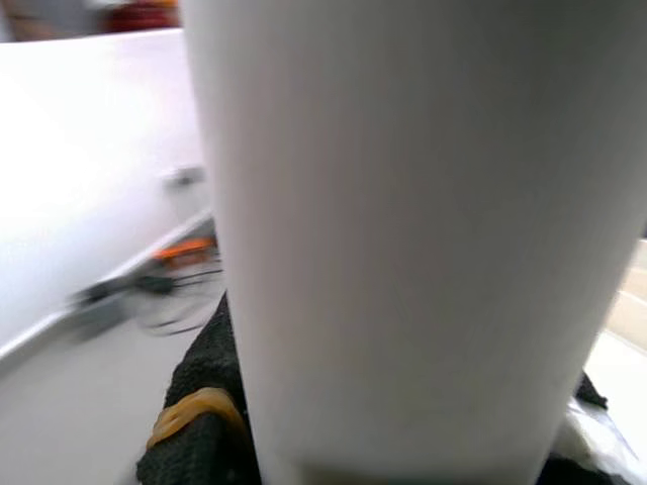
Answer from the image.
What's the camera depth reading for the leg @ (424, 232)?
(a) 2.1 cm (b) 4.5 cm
b

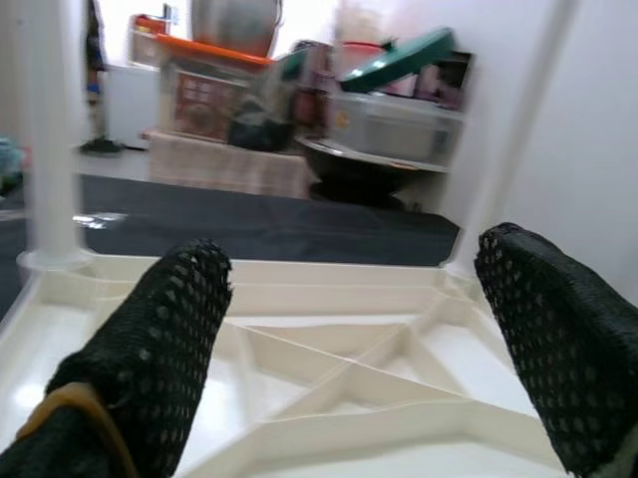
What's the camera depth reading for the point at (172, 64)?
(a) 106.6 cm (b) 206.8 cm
a

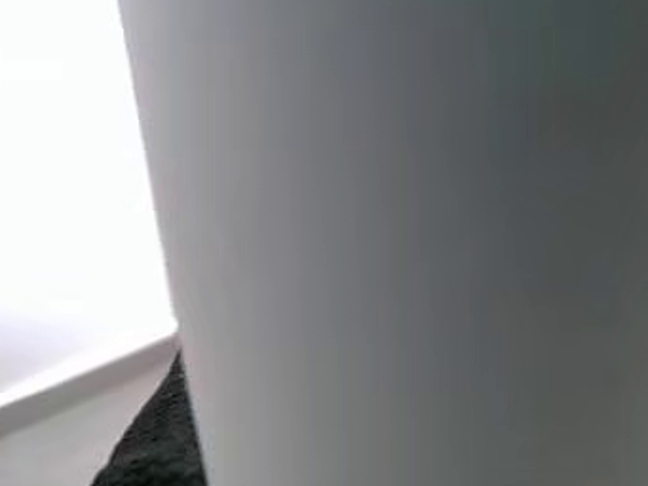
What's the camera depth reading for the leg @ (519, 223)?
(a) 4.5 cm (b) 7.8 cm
a

